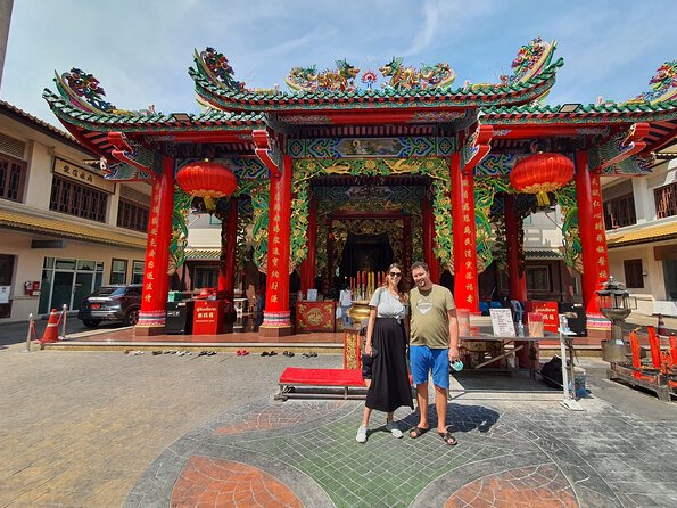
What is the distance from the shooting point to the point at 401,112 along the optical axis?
24.7ft

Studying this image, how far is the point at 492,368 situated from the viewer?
18.3 ft

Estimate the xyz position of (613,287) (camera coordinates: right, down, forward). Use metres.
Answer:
(5.51, 0.66, 5.81)

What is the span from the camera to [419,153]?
8313 millimetres

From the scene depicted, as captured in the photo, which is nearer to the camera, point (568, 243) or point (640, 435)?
point (640, 435)

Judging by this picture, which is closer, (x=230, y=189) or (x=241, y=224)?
(x=230, y=189)

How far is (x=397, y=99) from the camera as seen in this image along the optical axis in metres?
7.26

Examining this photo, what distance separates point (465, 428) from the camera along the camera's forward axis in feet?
10.9

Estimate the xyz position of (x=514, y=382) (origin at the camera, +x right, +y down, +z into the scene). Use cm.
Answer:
(296, 213, 494)

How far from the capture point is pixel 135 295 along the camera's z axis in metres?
11.7

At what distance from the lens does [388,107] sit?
7.35 m

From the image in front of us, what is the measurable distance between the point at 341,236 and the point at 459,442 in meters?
10.8

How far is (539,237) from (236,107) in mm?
17105

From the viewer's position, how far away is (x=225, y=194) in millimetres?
8311

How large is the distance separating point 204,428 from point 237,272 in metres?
9.73

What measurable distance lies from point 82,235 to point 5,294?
313 cm

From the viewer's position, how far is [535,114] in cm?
693

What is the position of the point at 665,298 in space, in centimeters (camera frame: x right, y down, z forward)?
(1485, 202, 1309)

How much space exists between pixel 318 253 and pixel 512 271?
748cm

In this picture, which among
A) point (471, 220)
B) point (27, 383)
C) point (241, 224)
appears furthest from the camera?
point (241, 224)

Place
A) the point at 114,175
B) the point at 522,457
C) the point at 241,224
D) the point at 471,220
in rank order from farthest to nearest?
the point at 241,224 → the point at 114,175 → the point at 471,220 → the point at 522,457

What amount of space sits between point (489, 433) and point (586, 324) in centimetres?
622

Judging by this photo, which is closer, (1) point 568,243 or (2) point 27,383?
(2) point 27,383
